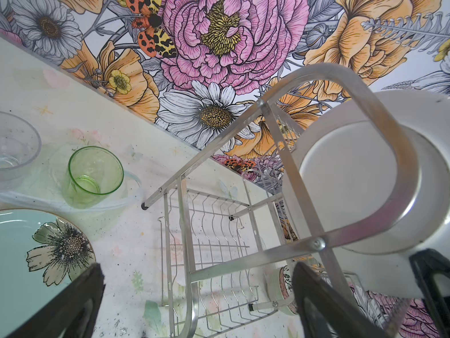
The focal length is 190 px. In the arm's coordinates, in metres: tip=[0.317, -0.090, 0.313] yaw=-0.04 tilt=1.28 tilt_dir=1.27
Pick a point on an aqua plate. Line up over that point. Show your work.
Aqua plate: pixel (8, 256)
Spot straight below the gripper: (54, 323)
Gap right in the picture: about -0.084 m
Gap up in the picture: about 0.064 m
Picture right, in the arm's axes = (cos(yaw), sin(yaw)) = (cos(-0.04), sin(-0.04)) = (0.999, -0.040)
Picture up, in the arm's axes = (-sin(yaw), cos(yaw)) = (0.040, 0.999)
Move = gap right * picture right + gap up * picture up = -0.084 * (0.999, -0.040) + 0.064 * (0.040, 0.999) = (-0.081, 0.067) m
New position = tip + move = (0.317, -0.090) + (-0.081, 0.067) = (0.236, -0.023) m
Length of the move = sqrt((-0.081)^2 + 0.067^2) = 0.105 m
Lined up before the move (within 0.02 m)? 0.105 >= 0.02, so no
